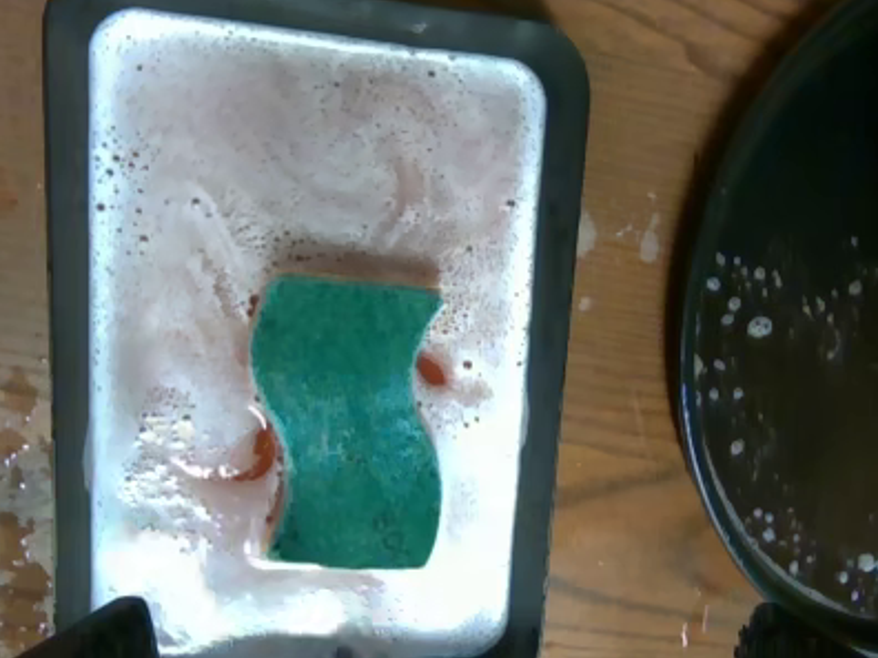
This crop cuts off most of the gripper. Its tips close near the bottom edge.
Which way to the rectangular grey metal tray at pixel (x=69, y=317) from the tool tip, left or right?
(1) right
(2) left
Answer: (2)
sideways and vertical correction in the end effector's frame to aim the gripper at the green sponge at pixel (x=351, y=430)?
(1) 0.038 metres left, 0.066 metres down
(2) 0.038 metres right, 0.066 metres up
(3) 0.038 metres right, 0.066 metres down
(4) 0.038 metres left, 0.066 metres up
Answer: (1)
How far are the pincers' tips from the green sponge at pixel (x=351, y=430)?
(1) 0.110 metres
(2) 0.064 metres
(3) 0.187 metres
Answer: (3)
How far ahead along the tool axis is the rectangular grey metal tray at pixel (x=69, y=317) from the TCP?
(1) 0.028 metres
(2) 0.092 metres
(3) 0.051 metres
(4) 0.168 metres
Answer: (4)
